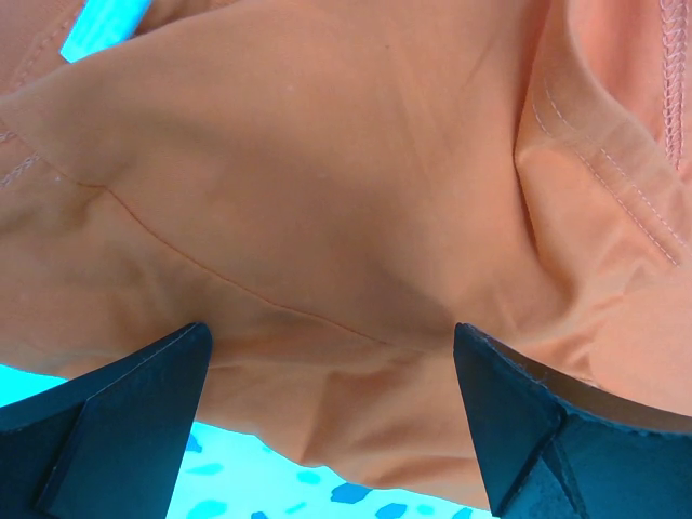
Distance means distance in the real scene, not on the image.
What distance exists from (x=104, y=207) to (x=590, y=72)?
159 millimetres

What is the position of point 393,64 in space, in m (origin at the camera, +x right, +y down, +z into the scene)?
(0.013, -0.062, 0.131)

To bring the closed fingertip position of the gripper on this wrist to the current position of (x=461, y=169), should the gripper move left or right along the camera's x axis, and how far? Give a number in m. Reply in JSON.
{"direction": "right", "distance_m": 0.045}

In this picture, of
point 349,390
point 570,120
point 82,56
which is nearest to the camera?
point 82,56

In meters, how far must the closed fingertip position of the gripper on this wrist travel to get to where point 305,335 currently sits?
0.01

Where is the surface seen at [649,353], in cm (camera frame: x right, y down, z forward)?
(13.9, 4.2, 19.6)

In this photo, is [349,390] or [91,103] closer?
[91,103]

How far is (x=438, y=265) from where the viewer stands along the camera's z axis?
15.4cm

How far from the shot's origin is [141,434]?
9.9cm

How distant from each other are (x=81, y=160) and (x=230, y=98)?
47 millimetres

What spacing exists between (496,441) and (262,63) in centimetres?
12.3

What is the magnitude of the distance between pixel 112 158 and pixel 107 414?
75mm

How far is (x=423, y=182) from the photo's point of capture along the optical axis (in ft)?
0.47

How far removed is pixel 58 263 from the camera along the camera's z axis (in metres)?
0.13

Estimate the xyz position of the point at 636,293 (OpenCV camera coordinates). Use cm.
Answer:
(12.2, 1.3, 18.0)

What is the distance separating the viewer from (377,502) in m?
0.20

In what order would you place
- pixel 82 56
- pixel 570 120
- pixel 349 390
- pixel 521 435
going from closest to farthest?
pixel 521 435 < pixel 82 56 < pixel 570 120 < pixel 349 390

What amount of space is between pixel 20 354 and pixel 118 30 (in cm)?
10.3

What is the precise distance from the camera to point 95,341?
13.6cm

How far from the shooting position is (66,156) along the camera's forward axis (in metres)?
0.12

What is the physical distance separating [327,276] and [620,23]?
13.1cm

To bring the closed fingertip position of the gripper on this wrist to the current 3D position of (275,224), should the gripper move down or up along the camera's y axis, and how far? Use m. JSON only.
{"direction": "up", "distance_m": 0.037}

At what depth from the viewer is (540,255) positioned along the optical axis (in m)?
0.16

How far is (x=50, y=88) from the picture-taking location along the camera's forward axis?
0.11 meters

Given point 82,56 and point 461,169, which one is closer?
point 82,56

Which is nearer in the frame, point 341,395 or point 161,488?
point 161,488

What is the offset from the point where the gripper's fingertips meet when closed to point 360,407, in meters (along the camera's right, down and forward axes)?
(0.011, 0.032, 0.016)
